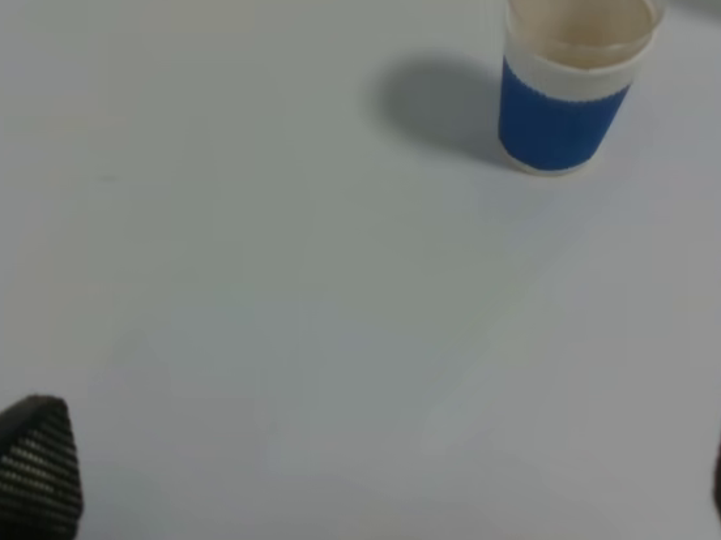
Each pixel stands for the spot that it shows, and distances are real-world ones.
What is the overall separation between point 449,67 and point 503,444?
244 millimetres

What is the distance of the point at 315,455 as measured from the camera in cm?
33.5

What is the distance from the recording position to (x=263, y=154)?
1.456 feet

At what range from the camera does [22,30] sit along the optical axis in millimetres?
504

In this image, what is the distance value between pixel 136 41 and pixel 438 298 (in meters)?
0.262

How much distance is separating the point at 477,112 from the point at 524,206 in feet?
0.239

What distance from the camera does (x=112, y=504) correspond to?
322mm

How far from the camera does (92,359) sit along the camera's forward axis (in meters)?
0.365

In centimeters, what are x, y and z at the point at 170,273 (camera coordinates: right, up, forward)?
(-9.5, -0.2, 39.5)

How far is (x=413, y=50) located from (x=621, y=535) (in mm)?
304

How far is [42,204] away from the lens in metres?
0.423

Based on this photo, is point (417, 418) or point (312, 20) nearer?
point (417, 418)

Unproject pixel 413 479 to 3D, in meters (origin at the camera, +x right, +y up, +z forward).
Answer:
(0.022, -0.086, 0.328)

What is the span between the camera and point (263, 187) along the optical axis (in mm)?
430

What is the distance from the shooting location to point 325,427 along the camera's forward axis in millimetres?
343

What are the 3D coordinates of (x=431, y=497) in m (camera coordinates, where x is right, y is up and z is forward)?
(0.029, -0.092, 0.323)

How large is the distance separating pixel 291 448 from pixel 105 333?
10.8cm

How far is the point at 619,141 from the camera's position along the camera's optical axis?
0.450 metres

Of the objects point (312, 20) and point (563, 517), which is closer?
point (563, 517)

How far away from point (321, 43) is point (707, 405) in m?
0.301
